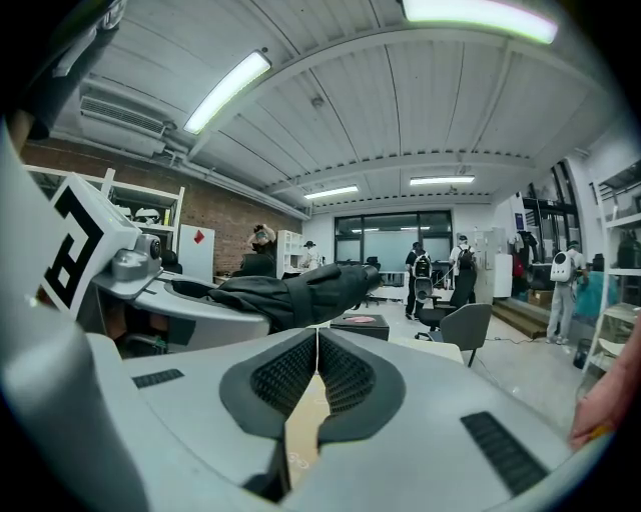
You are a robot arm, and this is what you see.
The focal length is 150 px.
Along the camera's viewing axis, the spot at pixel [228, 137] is one hundred eighty-four centimetres out.
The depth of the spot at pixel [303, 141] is two hundred nine centimetres.
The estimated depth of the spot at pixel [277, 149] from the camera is two hundred twenty-seven centimetres.
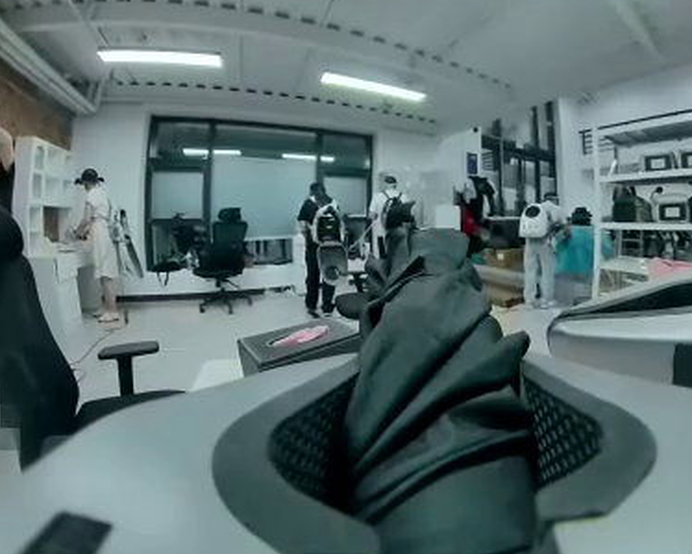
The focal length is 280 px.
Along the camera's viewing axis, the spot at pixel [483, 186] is four hundred eighty-six centimetres out.
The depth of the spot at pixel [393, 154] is four hundred sixty-five centimetres.
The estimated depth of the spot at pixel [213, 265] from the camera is three hundred fifty-four centimetres.
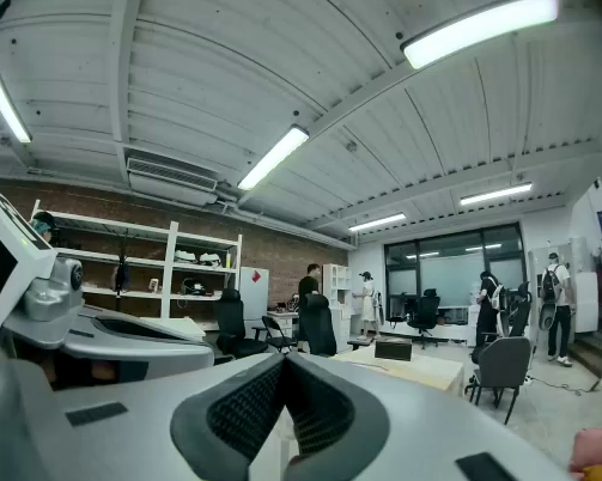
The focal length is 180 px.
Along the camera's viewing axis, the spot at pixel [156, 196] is two hundred fifty-four centimetres out.
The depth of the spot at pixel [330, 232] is five hundred forty-two centimetres.
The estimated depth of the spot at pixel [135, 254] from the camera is two hundred twenty-five centimetres.
